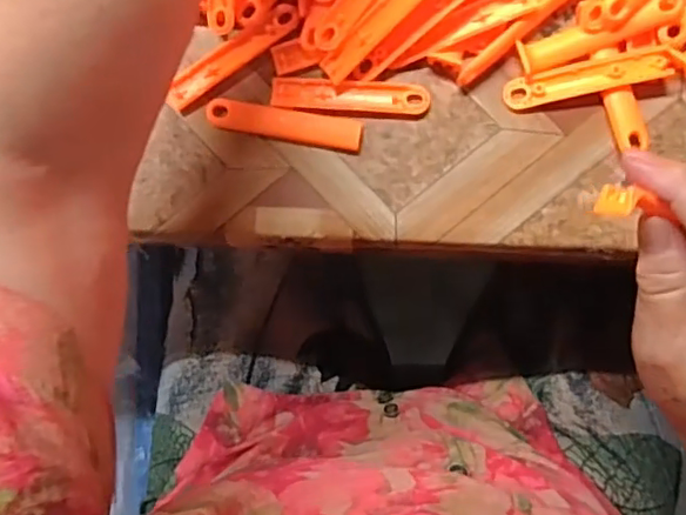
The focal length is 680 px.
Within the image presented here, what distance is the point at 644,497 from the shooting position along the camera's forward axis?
1.502 ft

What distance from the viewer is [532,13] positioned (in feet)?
1.056

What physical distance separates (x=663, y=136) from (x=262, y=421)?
1.010 ft

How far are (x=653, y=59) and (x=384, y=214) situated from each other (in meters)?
0.145

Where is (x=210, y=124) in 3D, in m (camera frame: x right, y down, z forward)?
(-0.066, -0.066, 0.339)

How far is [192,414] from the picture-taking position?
1.598 ft

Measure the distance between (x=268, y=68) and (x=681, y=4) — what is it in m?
0.198

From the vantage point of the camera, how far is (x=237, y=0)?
331mm

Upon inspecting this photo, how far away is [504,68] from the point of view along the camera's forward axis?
0.334 meters

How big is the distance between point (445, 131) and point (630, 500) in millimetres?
288

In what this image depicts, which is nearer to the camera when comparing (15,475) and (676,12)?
(15,475)

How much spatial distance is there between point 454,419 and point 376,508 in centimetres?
18.6

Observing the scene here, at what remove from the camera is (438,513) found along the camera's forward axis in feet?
0.910

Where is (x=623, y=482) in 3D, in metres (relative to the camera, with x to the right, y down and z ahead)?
(0.186, 0.149, 0.454)

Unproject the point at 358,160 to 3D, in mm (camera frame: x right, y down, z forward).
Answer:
(8, -48, 337)

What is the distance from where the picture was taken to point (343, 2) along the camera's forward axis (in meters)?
0.324

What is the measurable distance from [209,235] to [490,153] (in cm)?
14.5

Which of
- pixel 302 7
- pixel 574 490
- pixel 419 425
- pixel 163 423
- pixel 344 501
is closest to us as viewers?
pixel 344 501

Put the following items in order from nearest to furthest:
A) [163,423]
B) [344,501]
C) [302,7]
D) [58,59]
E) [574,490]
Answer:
1. [58,59]
2. [344,501]
3. [302,7]
4. [574,490]
5. [163,423]

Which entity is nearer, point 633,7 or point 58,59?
point 58,59

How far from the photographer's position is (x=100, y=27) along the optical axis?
20.4cm

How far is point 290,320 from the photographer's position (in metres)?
0.495
